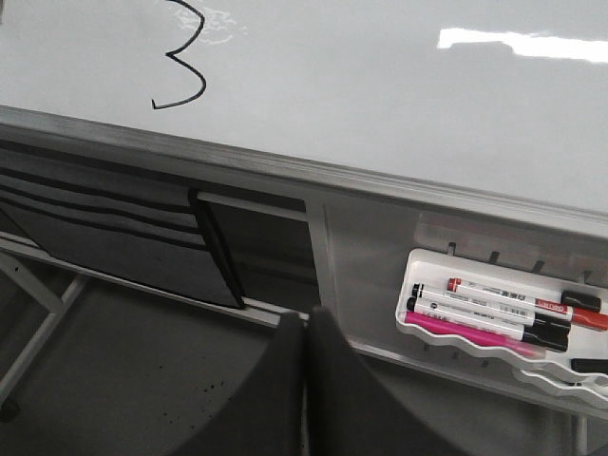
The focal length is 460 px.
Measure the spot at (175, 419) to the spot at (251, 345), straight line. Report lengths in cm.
23.9 centimeters
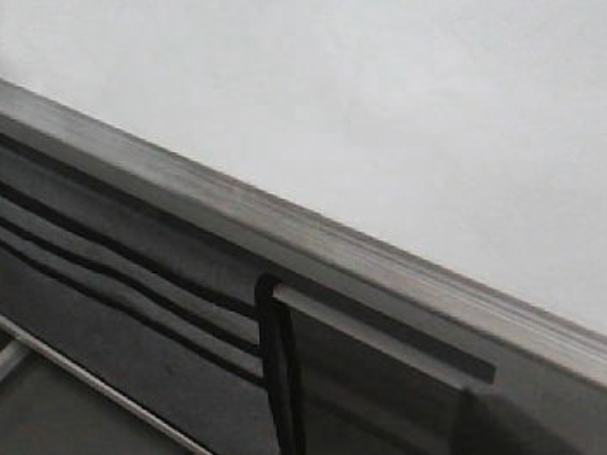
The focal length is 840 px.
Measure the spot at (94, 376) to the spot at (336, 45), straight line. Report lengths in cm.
55.0 centimeters
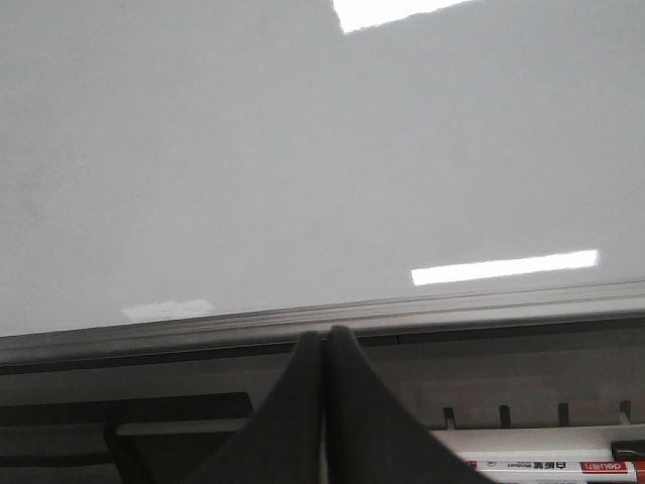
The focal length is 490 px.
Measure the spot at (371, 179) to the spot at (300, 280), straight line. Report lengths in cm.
7.9 centimeters
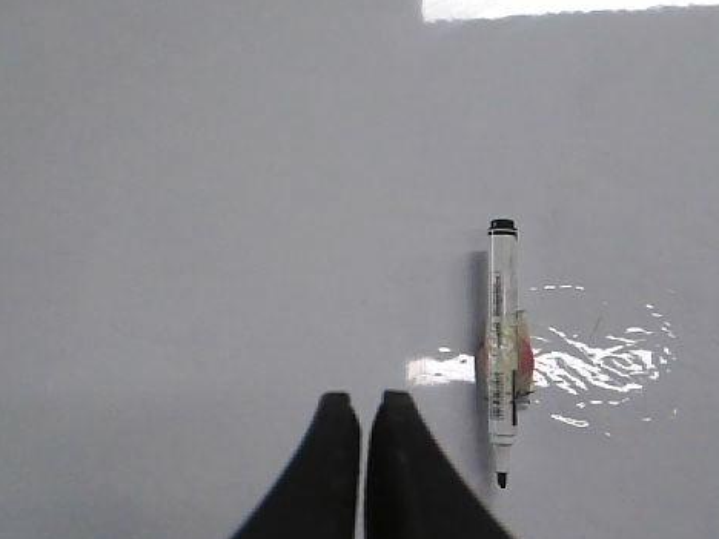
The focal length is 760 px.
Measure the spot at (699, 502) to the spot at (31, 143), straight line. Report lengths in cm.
42.0 centimeters
